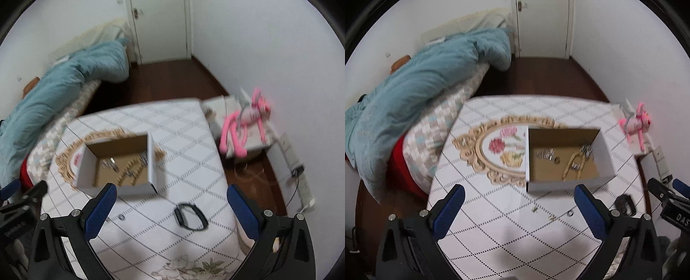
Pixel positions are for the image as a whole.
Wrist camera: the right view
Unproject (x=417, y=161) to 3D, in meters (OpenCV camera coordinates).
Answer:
(-0.291, 0.044, 0.296)

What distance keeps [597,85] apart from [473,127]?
56.23 inches

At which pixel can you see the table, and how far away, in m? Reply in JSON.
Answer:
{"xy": [496, 226], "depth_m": 0.224}

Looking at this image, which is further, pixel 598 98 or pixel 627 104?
pixel 598 98

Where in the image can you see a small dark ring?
(557, 160)

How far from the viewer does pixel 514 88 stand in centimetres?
125.4

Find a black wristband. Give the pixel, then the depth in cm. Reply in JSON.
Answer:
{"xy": [625, 204], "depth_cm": 20.8}

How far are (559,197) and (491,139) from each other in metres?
0.221

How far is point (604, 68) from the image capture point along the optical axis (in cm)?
94.7

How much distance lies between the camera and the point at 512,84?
1.309 meters

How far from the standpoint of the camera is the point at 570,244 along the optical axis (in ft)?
0.632

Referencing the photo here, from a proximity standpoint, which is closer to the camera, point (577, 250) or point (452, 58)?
point (577, 250)

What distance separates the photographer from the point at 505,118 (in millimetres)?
387

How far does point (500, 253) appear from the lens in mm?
190

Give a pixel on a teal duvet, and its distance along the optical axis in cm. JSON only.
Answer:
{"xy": [420, 86], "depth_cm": 31.0}

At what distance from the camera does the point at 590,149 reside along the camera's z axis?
0.995ft

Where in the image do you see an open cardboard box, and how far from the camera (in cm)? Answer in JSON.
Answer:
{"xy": [606, 155], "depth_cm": 23.8}

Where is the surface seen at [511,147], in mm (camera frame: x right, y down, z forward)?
(-17, 2, 327)

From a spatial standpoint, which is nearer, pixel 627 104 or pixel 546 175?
pixel 546 175

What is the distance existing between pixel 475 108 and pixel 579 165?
1.198ft

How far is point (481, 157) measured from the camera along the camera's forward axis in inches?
12.33

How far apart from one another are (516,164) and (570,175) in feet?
0.412

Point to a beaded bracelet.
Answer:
[573,165]
